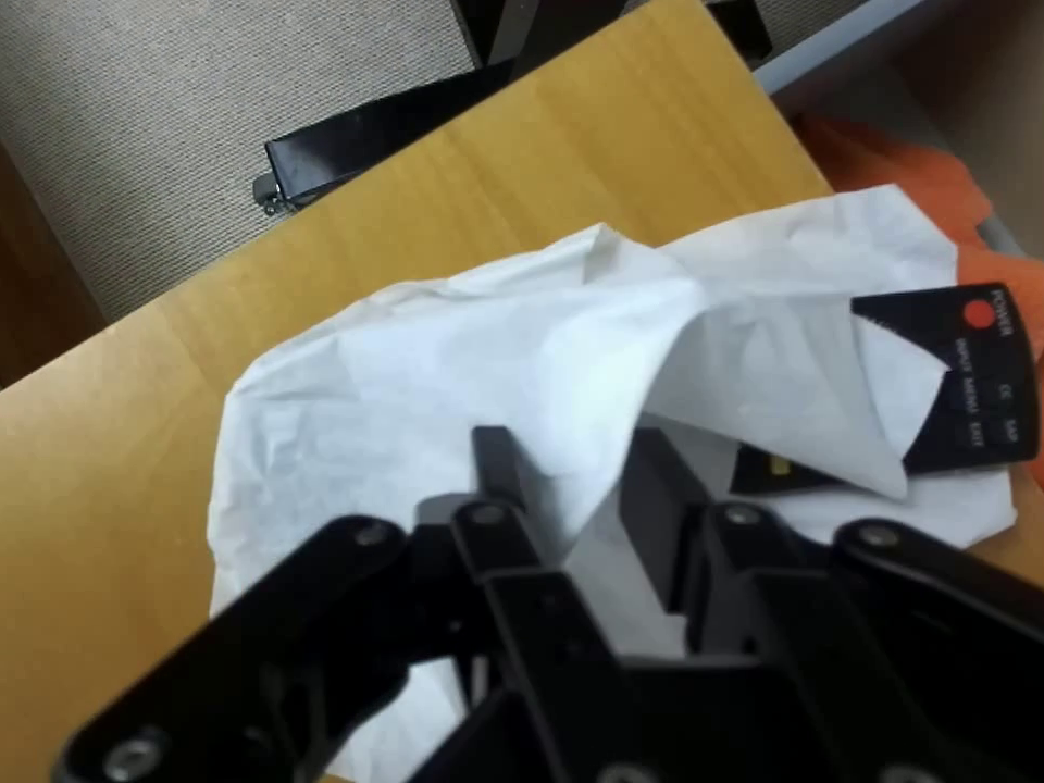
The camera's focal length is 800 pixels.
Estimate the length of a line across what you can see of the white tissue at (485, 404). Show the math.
Physical size ≈ 18.5 cm
Endpoints: (221, 428), (941, 363)
Apparent size = sqrt((941 - 221)^2 + (428 - 363)^2) = 723 px
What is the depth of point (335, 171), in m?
0.89
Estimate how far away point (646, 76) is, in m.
0.24
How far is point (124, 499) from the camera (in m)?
0.22
